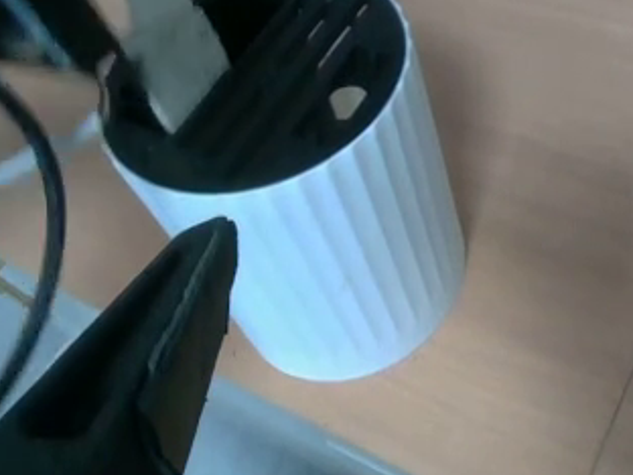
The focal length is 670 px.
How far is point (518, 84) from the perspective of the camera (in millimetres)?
538

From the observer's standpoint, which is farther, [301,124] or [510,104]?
[510,104]

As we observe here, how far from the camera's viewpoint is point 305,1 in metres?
0.34

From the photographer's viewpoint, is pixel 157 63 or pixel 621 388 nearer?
pixel 157 63

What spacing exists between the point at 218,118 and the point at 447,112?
0.917ft

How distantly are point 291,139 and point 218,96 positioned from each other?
48 mm

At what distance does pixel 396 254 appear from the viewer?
338 millimetres

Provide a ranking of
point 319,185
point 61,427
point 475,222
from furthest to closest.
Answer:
point 475,222 → point 319,185 → point 61,427

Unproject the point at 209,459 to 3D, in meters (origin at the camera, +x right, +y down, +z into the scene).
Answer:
(-0.202, 0.437, 1.350)

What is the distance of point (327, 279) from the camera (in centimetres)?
32.9

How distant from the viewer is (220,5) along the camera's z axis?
0.35 m

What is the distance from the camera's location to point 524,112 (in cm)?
52.1

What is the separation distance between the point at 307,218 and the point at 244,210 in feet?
0.09

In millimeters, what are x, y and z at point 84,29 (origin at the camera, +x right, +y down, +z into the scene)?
(-76, -69, 241)

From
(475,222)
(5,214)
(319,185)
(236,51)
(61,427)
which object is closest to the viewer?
(61,427)

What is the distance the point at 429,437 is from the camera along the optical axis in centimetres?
40.5

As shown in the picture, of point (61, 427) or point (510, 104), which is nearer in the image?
point (61, 427)

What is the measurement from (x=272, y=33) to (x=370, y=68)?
0.06 meters

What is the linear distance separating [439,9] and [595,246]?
0.30 m

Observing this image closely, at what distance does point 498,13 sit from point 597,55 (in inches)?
4.19

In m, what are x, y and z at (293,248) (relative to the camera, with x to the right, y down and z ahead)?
(-0.009, 0.005, 0.307)

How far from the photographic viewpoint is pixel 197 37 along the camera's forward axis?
0.31 meters

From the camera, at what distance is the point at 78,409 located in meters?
0.09
